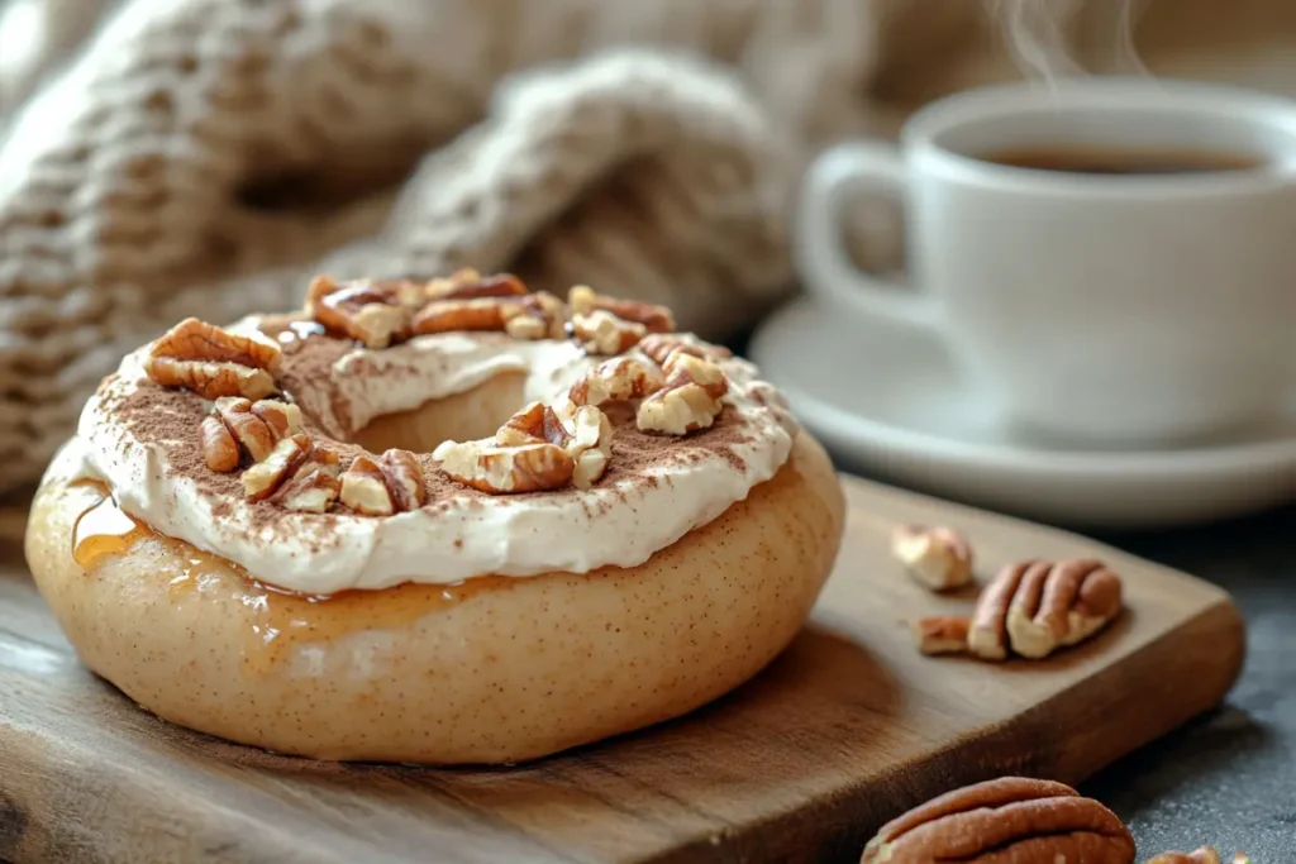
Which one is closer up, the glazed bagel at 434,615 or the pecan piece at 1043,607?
the glazed bagel
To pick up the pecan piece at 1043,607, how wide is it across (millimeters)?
13 millimeters
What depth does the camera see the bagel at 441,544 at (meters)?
0.324 meters
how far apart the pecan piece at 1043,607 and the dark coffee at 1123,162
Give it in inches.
5.6 inches
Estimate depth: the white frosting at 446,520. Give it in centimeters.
32.5 centimeters
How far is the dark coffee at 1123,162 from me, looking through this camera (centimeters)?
49.0 centimeters
